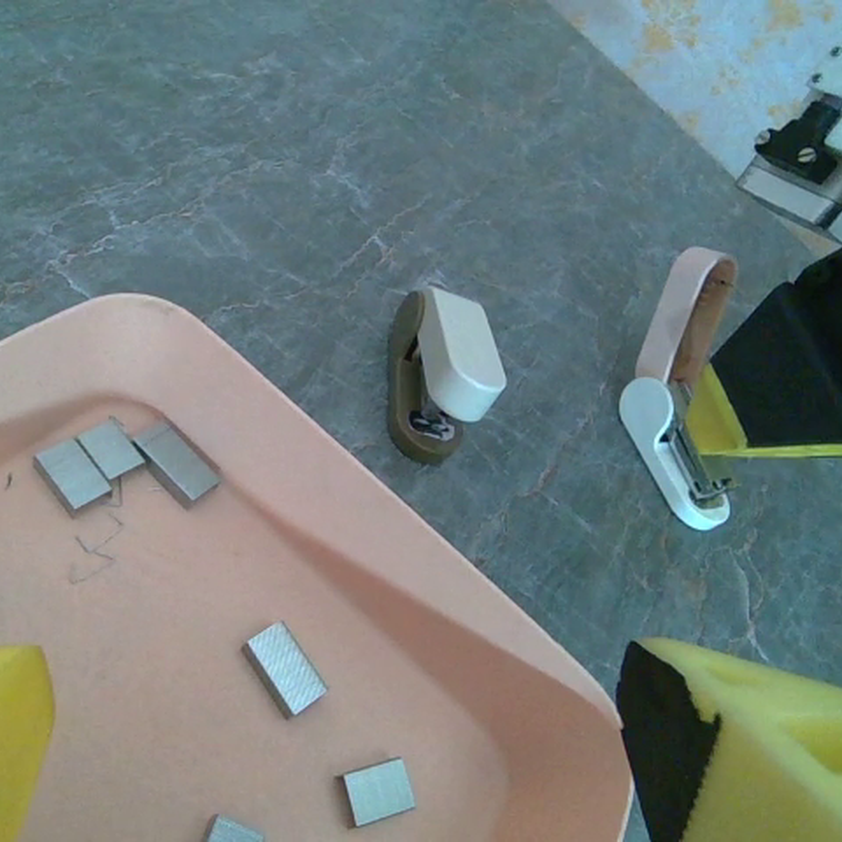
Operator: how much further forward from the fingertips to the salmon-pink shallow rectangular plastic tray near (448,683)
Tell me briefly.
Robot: Estimated 77 millimetres.
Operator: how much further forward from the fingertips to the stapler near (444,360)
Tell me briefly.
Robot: Estimated 144 millimetres.
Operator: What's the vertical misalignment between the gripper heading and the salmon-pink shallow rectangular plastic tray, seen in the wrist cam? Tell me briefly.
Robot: Go 82 millimetres down.
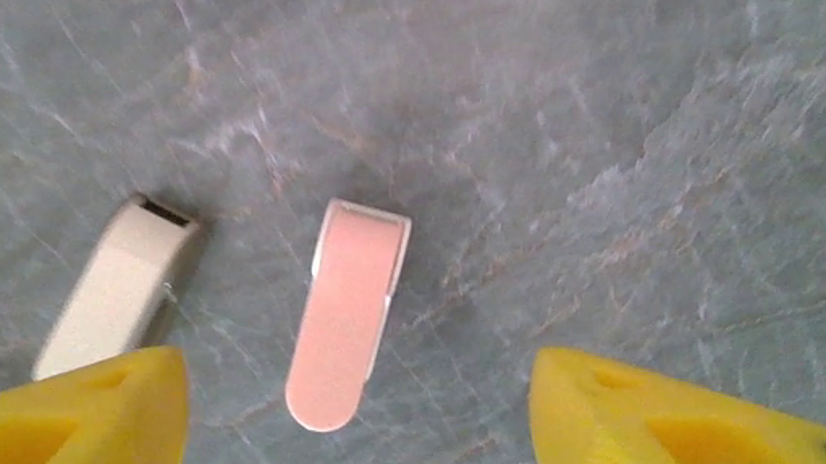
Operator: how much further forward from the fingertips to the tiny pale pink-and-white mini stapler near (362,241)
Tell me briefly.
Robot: Estimated 90 millimetres.
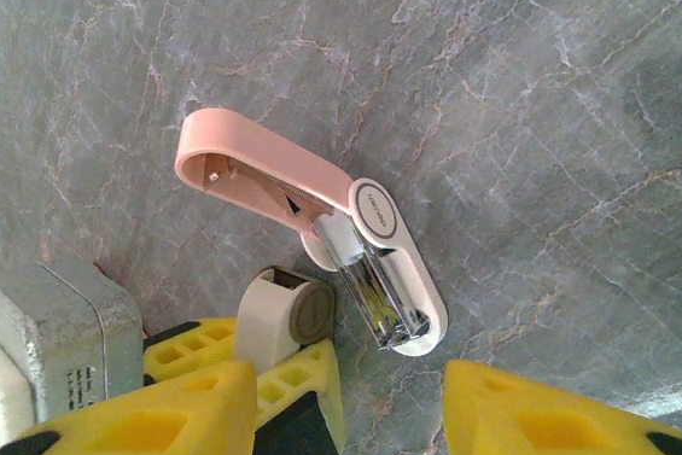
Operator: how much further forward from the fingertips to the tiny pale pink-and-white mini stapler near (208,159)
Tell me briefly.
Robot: Estimated 59 millimetres.
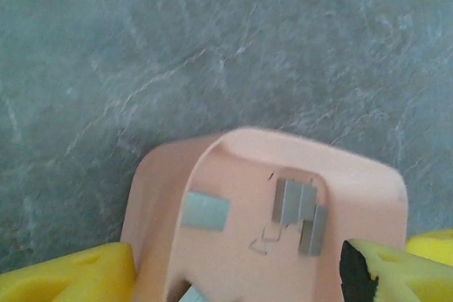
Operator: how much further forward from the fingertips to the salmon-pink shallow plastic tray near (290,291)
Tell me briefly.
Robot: Estimated 52 millimetres.
